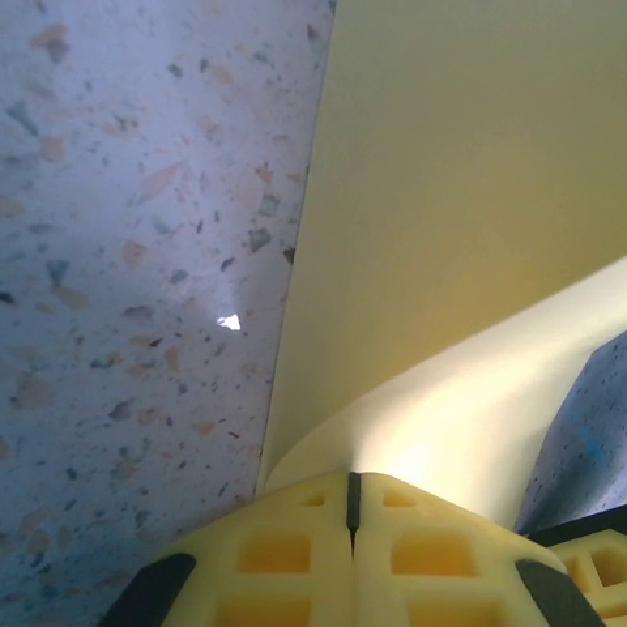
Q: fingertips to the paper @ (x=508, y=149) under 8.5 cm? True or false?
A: true
